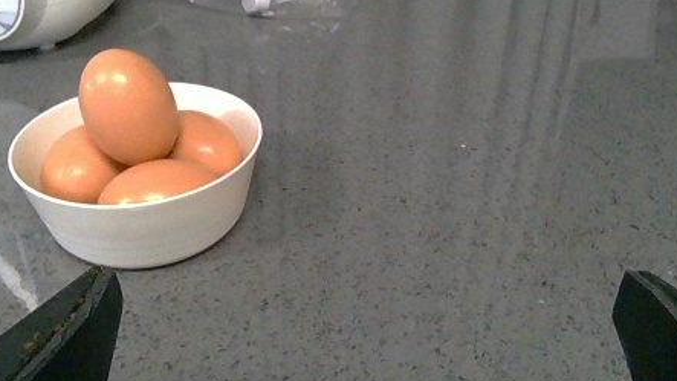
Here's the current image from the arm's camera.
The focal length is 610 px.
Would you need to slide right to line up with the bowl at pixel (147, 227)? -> no
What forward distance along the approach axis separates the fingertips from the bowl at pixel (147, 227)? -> 12.6 centimetres along the approach axis.
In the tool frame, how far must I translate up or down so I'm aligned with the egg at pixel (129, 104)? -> For the arm to point straight at the egg at pixel (129, 104), its up/down shift in the gripper frame is 4.7 centimetres down.
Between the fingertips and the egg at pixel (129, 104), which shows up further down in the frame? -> The fingertips are further down in the frame.
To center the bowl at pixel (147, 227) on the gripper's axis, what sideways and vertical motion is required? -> It's 7.5 centimetres to the left and 8.4 centimetres down.
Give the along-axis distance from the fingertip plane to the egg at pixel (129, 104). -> Approx. 16.6 centimetres.
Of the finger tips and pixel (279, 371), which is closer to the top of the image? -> The finger tips are nearer the top of the image than pixel (279, 371).
